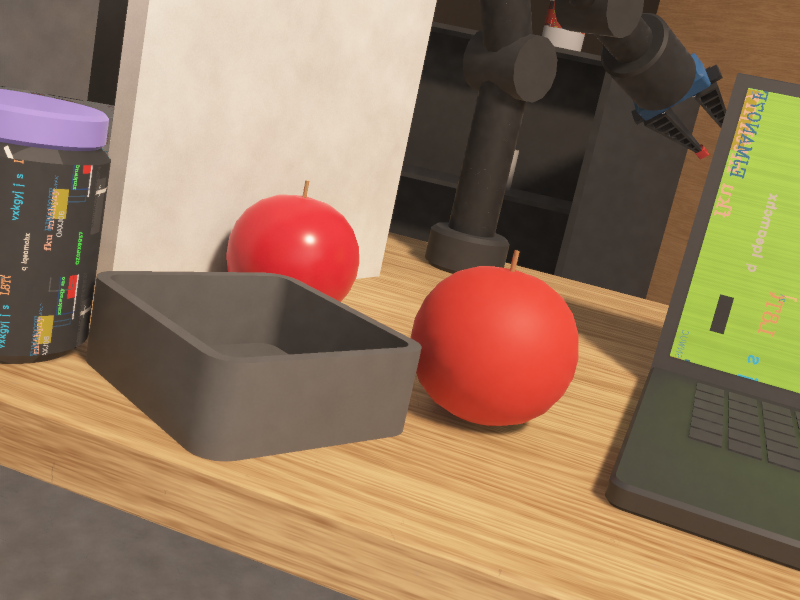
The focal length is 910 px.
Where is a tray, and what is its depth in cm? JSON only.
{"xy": [249, 390], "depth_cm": 34.1}
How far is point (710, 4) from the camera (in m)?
3.833
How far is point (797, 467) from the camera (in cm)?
43.7
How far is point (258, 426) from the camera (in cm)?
35.0
